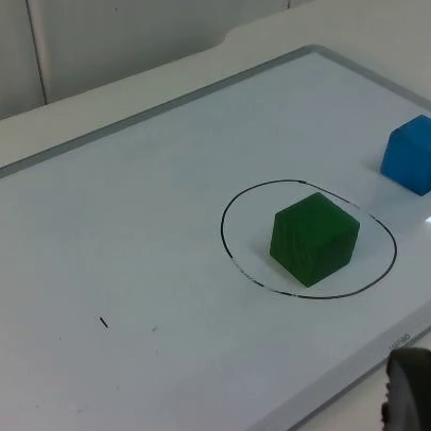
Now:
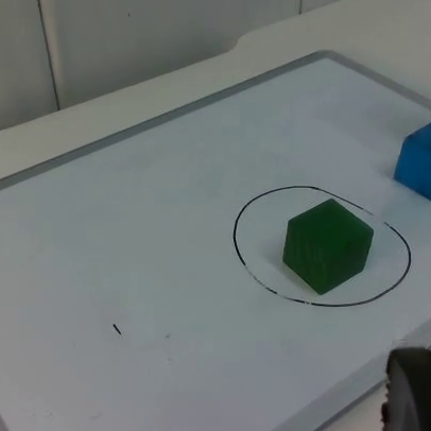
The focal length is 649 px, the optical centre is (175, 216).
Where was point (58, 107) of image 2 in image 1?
[46, 102]
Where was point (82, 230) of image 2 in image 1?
[69, 224]
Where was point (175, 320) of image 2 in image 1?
[162, 313]
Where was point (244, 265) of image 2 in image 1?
[231, 258]
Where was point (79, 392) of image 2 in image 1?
[65, 385]
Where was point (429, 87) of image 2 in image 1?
[416, 82]
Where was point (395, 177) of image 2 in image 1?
[381, 171]
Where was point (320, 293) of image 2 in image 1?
[306, 286]
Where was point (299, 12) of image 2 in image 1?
[288, 6]
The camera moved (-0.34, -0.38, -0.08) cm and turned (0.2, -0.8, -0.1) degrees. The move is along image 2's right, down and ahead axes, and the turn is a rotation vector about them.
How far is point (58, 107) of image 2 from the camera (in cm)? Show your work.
Match in image 1: (46, 102)
Lens distortion: small
Corrected for the turn = (46, 102) rotated by (-0.2, 0.8, 0.1) degrees = (56, 104)
Disparity in y = 104 − 107 = -3 px, too small to triangulate
Depth ≈ 80.1 cm
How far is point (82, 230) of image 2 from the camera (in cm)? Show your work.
Match in image 1: (69, 224)
Lens distortion: small
Corrected for the turn = (69, 224) rotated by (-0.2, 0.8, 0.1) degrees = (78, 226)
Disparity in x = 78 − 82 = -4 px, too small to triangulate
Depth ≈ 59.7 cm
